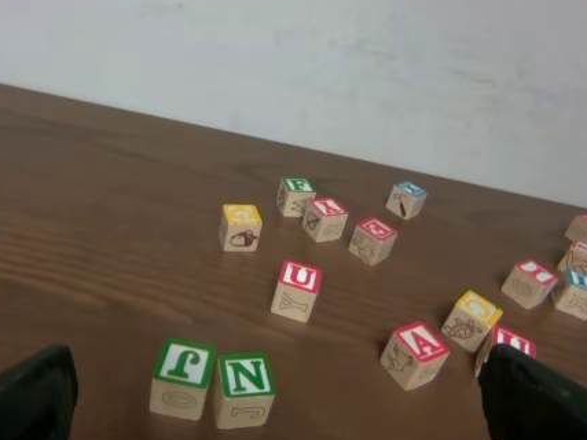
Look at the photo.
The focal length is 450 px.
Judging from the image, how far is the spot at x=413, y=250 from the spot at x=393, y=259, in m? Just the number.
0.032

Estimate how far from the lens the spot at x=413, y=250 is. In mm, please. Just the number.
454

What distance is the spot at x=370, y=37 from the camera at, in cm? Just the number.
53.2

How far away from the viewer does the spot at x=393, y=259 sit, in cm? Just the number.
43.4

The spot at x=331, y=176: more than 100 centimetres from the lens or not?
no

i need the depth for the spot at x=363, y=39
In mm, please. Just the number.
532

